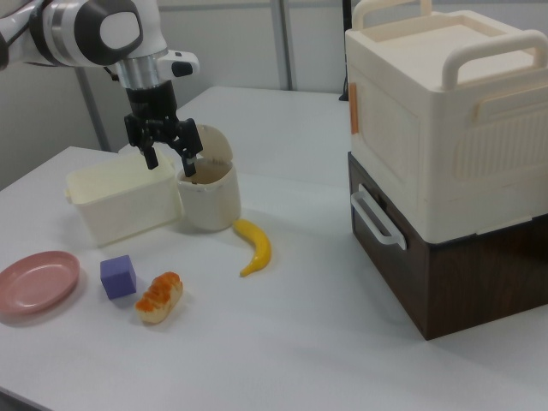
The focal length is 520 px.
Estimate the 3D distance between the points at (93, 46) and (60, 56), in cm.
6.4
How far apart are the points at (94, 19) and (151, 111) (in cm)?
18.3
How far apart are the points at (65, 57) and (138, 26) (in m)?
0.112
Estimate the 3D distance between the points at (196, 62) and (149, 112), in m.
0.111
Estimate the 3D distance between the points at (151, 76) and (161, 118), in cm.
7.8
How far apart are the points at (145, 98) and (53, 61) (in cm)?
14.4
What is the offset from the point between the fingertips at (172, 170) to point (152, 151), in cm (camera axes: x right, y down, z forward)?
-3.8, -3.7, 1.1
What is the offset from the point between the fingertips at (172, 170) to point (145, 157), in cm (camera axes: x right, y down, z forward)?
-4.9, -2.4, 0.4
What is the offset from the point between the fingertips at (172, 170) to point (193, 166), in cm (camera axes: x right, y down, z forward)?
4.3, -0.5, -3.9
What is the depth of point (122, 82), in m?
0.829
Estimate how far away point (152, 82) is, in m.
0.818
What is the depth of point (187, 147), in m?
0.869
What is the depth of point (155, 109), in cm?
84.4
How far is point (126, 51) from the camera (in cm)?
75.3
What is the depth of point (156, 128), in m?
0.887
